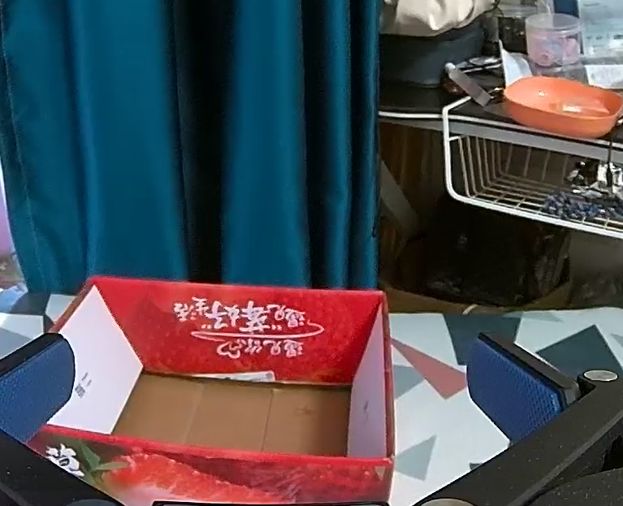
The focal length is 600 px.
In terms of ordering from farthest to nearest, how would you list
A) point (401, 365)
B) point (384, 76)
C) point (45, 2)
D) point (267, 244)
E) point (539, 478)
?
point (384, 76) > point (267, 244) > point (401, 365) > point (45, 2) > point (539, 478)

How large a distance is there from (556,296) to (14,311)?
923 millimetres

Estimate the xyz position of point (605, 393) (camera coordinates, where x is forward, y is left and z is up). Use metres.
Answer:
(0.085, -0.046, -0.023)

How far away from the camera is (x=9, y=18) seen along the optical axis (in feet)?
1.885

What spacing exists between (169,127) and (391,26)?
1.066 ft

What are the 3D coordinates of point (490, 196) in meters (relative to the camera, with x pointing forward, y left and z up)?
(0.771, -0.235, 0.071)

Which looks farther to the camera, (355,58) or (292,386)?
(355,58)

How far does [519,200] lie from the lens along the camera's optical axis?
2.465ft

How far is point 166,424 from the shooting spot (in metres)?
0.583

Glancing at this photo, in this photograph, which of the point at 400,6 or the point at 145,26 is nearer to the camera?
the point at 145,26

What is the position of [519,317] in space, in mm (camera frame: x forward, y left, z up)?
(760, -272, -87)

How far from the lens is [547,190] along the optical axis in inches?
30.67

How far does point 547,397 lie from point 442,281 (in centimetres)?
97.0

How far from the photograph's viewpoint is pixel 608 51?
2.645 feet

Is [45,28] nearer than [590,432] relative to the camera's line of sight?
No

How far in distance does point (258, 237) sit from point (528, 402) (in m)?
0.668

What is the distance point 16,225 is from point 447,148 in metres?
0.568

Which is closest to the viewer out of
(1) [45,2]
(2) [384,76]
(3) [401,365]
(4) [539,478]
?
(4) [539,478]

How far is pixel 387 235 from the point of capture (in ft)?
3.760

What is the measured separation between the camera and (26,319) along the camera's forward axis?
0.752 meters

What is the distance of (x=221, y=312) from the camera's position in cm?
60.2

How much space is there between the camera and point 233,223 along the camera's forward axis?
0.760 m

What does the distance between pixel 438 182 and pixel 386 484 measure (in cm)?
86.9
